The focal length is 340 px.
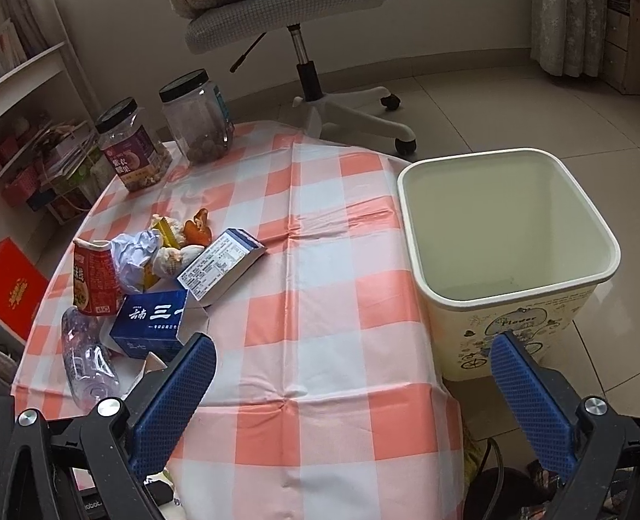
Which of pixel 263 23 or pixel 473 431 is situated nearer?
pixel 473 431

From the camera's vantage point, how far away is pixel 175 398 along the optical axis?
0.280 feet

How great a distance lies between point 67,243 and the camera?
3.894 ft

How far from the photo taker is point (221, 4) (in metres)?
0.52

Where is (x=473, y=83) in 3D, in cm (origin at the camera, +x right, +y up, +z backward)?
(60.1, 70.5, -111.0)

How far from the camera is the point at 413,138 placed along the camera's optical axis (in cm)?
82.5

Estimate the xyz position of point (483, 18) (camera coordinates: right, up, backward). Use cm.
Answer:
(67.8, 103.8, -104.6)

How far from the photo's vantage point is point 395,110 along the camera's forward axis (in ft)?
3.54

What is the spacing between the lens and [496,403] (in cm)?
42.7

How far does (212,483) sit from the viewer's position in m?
0.23

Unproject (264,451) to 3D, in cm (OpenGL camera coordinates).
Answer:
(-4.7, -15.2, -23.6)

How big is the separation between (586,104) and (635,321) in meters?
0.94

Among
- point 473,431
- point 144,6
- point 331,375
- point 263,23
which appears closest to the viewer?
point 331,375

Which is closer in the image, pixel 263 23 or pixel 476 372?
pixel 476 372

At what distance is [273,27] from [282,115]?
788 mm

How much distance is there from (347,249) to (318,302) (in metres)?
0.07

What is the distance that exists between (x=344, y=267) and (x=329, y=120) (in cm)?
69.7

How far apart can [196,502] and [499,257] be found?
20.73 inches

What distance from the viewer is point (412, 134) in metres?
0.82

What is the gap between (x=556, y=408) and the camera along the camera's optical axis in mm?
63

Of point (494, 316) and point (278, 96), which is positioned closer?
point (494, 316)

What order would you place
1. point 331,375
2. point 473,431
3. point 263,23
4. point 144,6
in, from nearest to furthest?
1. point 331,375
2. point 473,431
3. point 263,23
4. point 144,6

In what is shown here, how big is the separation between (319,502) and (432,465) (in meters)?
0.09
